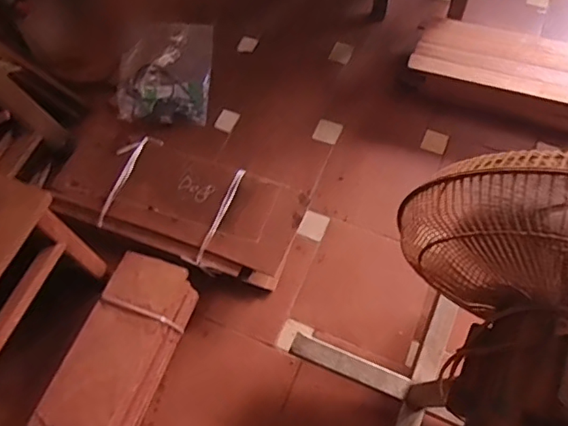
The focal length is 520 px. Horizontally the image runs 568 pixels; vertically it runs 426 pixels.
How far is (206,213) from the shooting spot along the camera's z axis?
1.329 metres

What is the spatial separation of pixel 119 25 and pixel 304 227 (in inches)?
45.38

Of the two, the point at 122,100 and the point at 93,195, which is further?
the point at 122,100

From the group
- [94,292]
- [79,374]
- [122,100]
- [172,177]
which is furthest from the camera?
[122,100]

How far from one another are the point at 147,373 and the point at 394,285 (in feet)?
2.045

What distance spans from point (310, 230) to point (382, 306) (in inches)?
10.45

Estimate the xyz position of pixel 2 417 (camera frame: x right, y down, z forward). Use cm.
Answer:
(-61.9, 45.0, 114.2)

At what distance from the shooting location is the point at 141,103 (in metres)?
1.565

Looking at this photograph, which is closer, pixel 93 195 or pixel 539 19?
pixel 93 195

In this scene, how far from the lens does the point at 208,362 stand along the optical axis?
1245mm

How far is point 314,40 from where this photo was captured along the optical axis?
171.2 cm

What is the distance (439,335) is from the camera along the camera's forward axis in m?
1.189

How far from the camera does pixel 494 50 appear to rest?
1.437m

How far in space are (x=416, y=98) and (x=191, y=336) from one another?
93.3 centimetres

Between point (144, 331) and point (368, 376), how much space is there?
0.496 m

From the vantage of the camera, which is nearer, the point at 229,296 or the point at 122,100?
the point at 229,296

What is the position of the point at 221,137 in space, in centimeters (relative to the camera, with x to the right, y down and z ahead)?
(-18.2, -22.1, 151.7)

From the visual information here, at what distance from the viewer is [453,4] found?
1.525m

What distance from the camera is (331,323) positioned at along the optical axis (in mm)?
1281

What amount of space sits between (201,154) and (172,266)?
0.384 metres

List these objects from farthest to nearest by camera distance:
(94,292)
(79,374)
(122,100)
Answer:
(122,100)
(94,292)
(79,374)

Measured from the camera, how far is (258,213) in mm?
1318

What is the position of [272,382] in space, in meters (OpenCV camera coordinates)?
(-0.026, 0.393, 1.204)
